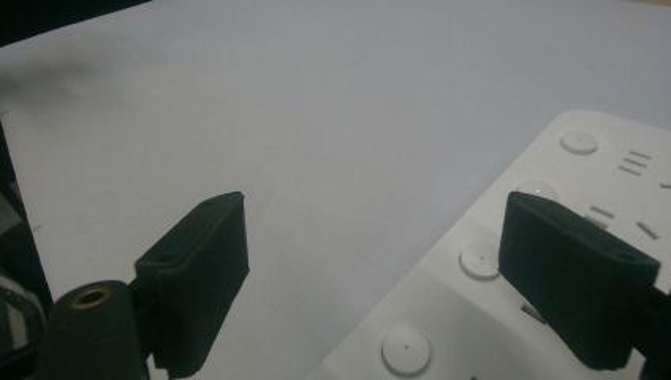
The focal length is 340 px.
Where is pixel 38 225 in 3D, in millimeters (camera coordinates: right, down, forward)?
(-174, 20, 201)

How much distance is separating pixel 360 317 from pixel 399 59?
0.22 m

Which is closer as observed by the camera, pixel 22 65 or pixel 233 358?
pixel 233 358

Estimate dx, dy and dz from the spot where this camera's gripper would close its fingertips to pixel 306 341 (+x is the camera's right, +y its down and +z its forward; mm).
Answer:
(-20, 51, 23)

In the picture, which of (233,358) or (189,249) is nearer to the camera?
(189,249)

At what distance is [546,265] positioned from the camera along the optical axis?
0.255 ft

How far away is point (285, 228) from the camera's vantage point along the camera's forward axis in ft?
0.58

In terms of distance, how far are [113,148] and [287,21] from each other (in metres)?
0.23

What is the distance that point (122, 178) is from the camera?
0.22 m

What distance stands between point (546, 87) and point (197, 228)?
9.65 inches

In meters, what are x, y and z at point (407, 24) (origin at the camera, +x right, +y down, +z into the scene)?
(0.071, -0.162, 0.332)

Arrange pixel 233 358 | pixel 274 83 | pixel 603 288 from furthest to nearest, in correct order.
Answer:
pixel 274 83
pixel 233 358
pixel 603 288

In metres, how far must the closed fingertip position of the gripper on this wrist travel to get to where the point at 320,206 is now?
0.07

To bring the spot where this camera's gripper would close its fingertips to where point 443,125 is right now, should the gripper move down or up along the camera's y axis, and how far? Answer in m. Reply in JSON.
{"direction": "up", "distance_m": 0.049}

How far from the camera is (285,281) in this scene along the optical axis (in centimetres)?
15.5

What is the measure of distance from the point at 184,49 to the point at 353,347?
0.36 m

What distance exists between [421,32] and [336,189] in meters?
0.21

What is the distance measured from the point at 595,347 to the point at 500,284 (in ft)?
0.13

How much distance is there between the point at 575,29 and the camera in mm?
280

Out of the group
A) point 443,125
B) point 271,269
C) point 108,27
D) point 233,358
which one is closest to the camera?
point 233,358

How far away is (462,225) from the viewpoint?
126 mm

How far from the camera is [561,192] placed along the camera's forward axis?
128 millimetres

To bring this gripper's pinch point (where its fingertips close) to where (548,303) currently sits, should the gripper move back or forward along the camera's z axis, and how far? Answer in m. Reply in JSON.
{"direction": "back", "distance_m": 0.035}

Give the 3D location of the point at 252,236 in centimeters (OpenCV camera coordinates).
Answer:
(-4.2, 2.3, 17.5)

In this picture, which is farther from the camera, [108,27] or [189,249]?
[108,27]

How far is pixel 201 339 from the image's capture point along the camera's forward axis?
69mm

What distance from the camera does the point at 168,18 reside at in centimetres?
44.2
